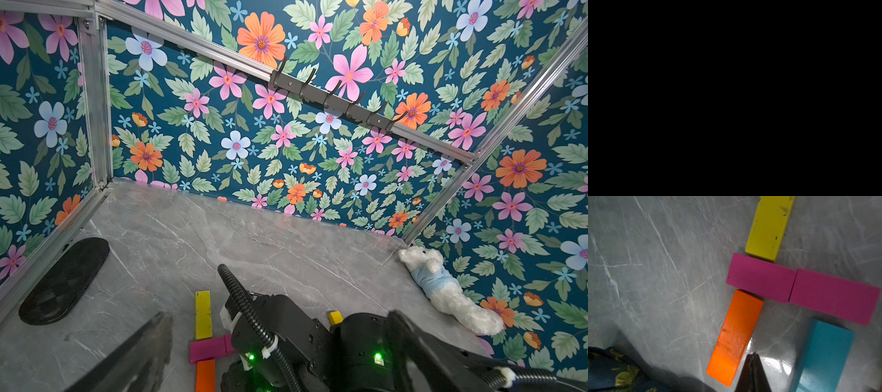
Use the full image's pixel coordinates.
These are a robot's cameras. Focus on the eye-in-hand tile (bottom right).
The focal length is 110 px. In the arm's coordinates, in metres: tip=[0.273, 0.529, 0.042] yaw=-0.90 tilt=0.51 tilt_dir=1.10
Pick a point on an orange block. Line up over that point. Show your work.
Orange block: at (736, 335)
Spot straight below the gripper: (754, 347)
Gap right in the picture ≈ -0.015 m
Gap up in the picture ≈ 0.015 m
Picture right, in the arm's axes = (cos(yaw), sin(yaw)) = (cos(-0.90), sin(-0.90)) = (0.622, -0.783)
Picture up, in the arm's axes = (-sin(yaw), cos(yaw)) = (0.783, 0.622)
Move = gap right × picture right + gap up × picture up = -0.015 × (0.622, -0.783) + 0.015 × (0.783, 0.622) = (0.002, 0.021) m
New position = tip + move = (0.273, 0.529) + (0.002, 0.021) = (0.275, 0.550) m
Distance to move = √(0.002² + 0.021²) = 0.021 m
Lined up to begin with (within 0.02 m)? 0.021 ≥ 0.02, so no
